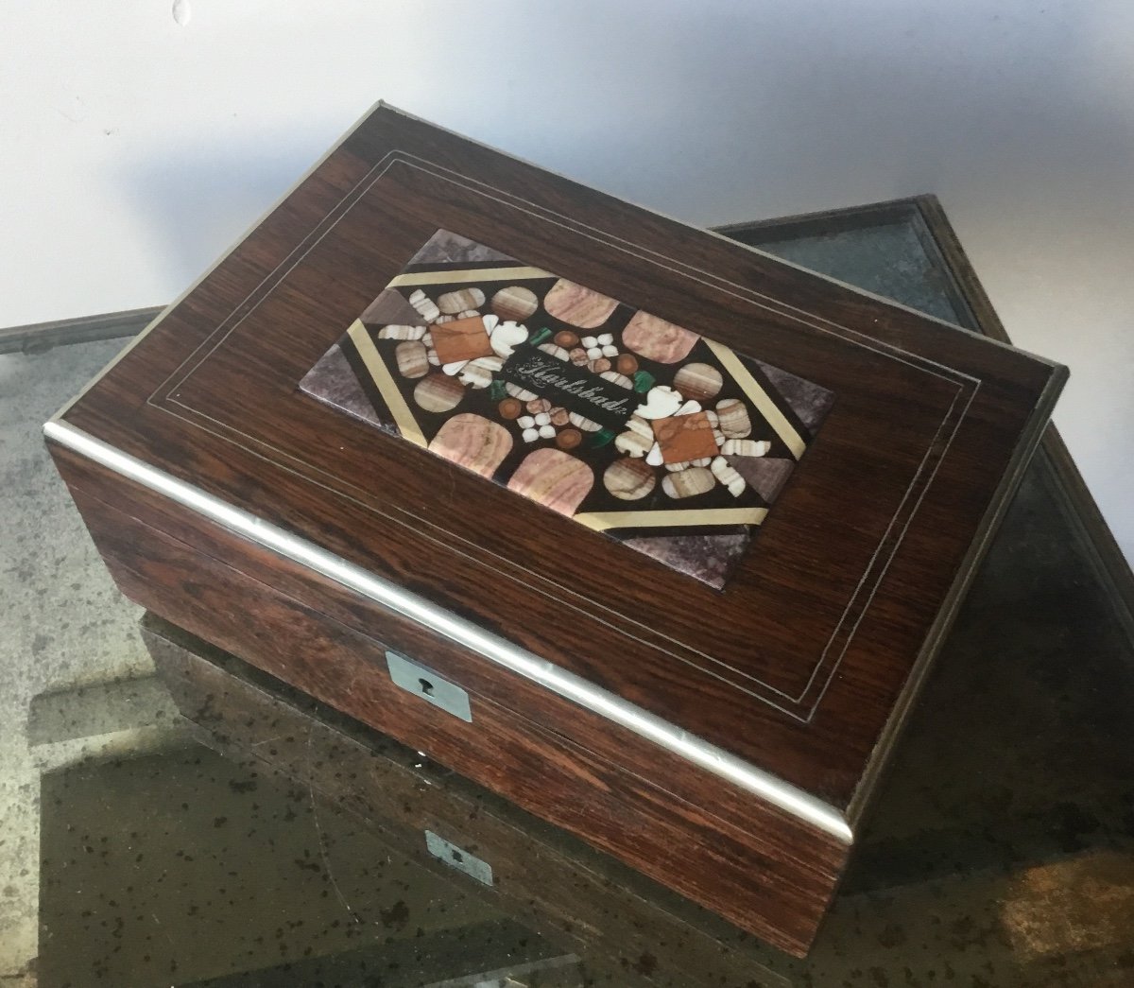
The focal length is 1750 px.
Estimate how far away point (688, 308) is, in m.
0.569
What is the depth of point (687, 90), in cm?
67.8
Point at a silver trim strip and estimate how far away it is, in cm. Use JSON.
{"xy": [463, 634], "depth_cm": 50.0}
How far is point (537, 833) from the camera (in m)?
0.567
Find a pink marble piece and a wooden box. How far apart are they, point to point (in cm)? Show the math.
Pink marble piece: at (554, 480), depth ≈ 52.4 cm
Wooden box: at (561, 503), depth ≈ 52.0 cm
Gap in the image plane ≈ 0.7 cm
Depth gap = 52.4 − 52.0 = 0.4 cm
Distance = √(gap in the image plane² + depth gap²) = √(0.7² + 0.4²) = 0.8 cm
